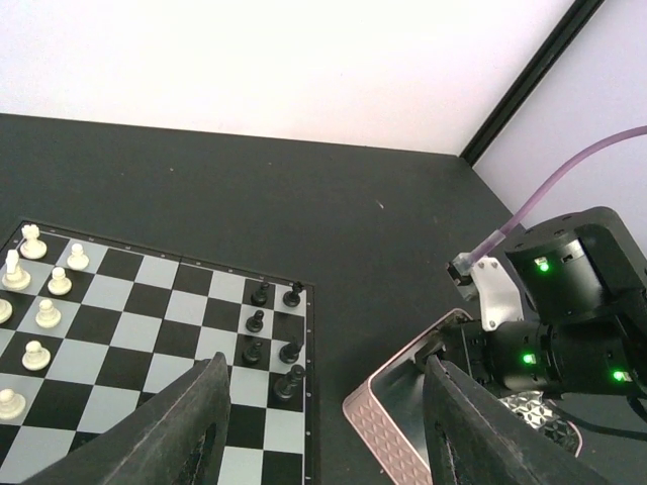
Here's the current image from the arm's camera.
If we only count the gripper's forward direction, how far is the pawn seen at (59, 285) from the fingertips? 7.6 in.
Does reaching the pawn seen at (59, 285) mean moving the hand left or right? Left.
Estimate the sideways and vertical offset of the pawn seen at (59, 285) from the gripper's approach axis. Left: 8.5 in; down: 3.7 in.
